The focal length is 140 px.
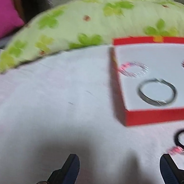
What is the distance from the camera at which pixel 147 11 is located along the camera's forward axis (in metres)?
0.38

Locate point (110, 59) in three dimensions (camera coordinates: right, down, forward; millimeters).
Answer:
(42, -79, 345)

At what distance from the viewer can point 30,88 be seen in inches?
12.75

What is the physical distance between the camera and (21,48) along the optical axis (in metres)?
0.45

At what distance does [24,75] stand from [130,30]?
336 mm

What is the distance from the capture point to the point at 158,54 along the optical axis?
31.7cm

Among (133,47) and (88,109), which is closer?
(88,109)

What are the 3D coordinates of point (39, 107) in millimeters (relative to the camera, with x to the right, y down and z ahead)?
(-101, 26, 264)

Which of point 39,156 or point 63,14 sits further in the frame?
point 63,14

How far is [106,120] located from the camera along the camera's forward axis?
0.682ft

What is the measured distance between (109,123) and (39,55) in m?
0.36

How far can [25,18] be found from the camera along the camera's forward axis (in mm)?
789

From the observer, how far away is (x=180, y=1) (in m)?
0.72

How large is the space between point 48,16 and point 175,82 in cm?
46.0

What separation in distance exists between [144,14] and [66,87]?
12.73 inches

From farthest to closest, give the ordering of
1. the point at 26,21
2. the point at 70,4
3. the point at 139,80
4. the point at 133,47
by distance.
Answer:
the point at 26,21
the point at 70,4
the point at 133,47
the point at 139,80

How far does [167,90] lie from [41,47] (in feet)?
1.26

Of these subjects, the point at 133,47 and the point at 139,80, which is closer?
the point at 139,80

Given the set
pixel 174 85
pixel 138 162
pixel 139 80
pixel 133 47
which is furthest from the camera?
pixel 133 47

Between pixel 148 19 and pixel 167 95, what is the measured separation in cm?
29.2

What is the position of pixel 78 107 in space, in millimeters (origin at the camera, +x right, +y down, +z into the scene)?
(-23, 26, 240)

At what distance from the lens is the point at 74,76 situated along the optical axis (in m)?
0.32

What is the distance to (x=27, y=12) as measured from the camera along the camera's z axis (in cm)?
79.6
